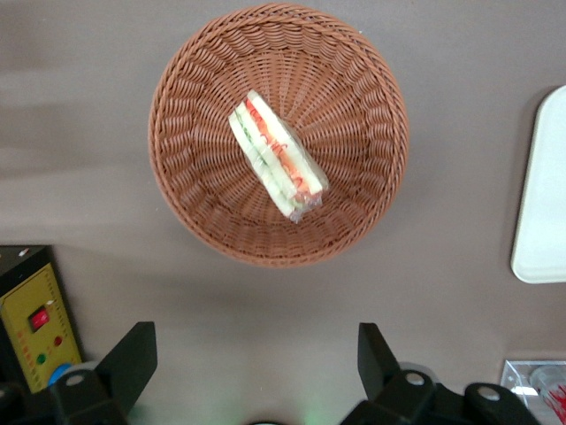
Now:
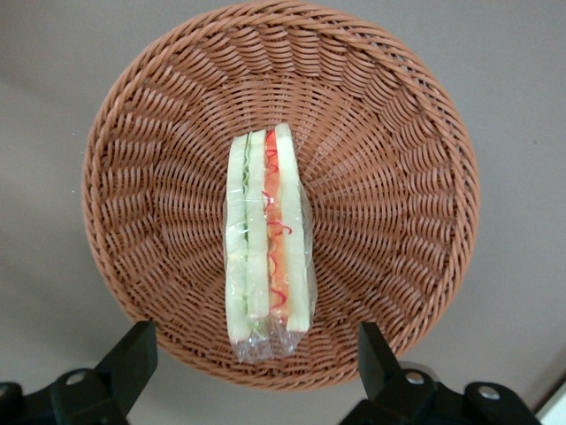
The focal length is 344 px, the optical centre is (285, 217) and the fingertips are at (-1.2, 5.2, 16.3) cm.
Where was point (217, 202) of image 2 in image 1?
[241, 162]
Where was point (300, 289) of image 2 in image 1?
[307, 171]
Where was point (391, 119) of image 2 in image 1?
[339, 66]
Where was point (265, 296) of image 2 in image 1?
[291, 184]
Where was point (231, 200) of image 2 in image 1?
[246, 150]
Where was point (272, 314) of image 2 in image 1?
[299, 191]
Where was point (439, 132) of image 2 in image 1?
[368, 66]
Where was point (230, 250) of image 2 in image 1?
[260, 174]
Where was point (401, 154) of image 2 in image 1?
[352, 87]
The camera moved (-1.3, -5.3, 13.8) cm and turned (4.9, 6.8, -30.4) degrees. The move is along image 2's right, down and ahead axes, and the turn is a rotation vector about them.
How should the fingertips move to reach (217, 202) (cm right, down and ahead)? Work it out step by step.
Match in image 1: (241, 162)
Lens distortion: small
With the camera's turn undone = (241, 162) rotated by (-4.9, -6.8, 30.4) degrees = (228, 165)
Shift in y = 165 − 202 = -37 px
Pixels from centre = 165 − 217 = -52 px
Depth = (focal length × move down − pixels from centre × move ahead) / shift = (344 × (-5.3) − (-52) × 13.8) / (-37) = (-1823.2 − (-717.6)) / (-37) = -1105.6 / (-37) = 29.9 cm
Right of the camera = (x − centre x) × depth / focal length = (217 − 285) × 29.9 / 344 = -5.9 cm
Down from the camera = (y − centre y) × depth / focal length = (202 − 217) × 29.9 / 344 = -1.3 cm
From the fingertips = (right, down, depth) − fingertips = (-5.9, -1.3, 29.9) − (-1.2, 5.2, 16.3) = (-4.7, -6.5, 13.6) cm
Is that point where the fingertips would close? no
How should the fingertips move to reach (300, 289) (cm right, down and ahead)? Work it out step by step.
Match in image 1: (307, 171)
Lens distortion: small
With the camera's turn undone = (307, 171) rotated by (-4.9, -6.8, 30.4) degrees = (280, 206)
Shift in y = 206 − 289 = -83 px
Pixels from centre = 206 − 217 = -11 px
Depth = (focal length × move down − pixels from centre × move ahead) / shift = (344 × (-5.3) − (-11) × 13.8) / (-83) = (-1823.2 − (-151.8)) / (-83) = -1671.4 / (-83) = 20.1 cm
Right of the camera = (x − centre x) × depth / focal length = (300 − 285) × 20.1 / 344 = 0.9 cm
Down from the camera = (y − centre y) × depth / focal length = (289 − 217) × 20.1 / 344 = 4.2 cm
From the fingertips = (right, down, depth) − fingertips = (0.9, 4.2, 20.1) − (-1.2, 5.2, 16.3) = (2.1, -1.0, 3.8) cm
Is that point where the fingertips would close? no
